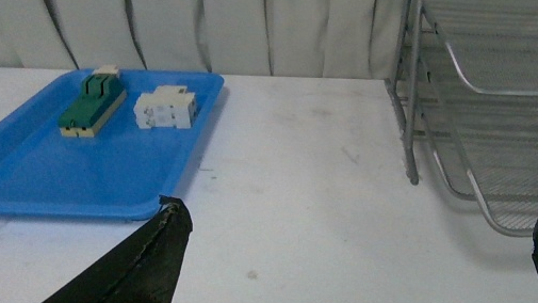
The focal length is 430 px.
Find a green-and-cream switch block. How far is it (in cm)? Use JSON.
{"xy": [91, 105], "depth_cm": 59.8}
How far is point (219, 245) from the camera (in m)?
0.425
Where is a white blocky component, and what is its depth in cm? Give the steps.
Position in the image: (165, 109)
Opposite edges: (134, 106), (196, 106)
Apparent size = 196 - 134 = 62 px
Real size ≈ 8.3 cm
Depth = focal length × real size / apparent size = 430 × 8.3 / 62 = 57.6 cm
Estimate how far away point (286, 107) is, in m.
0.669
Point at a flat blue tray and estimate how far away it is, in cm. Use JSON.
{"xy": [39, 177], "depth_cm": 50.7}
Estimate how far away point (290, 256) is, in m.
0.416
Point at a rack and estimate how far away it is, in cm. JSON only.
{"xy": [487, 92], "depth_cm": 37.9}
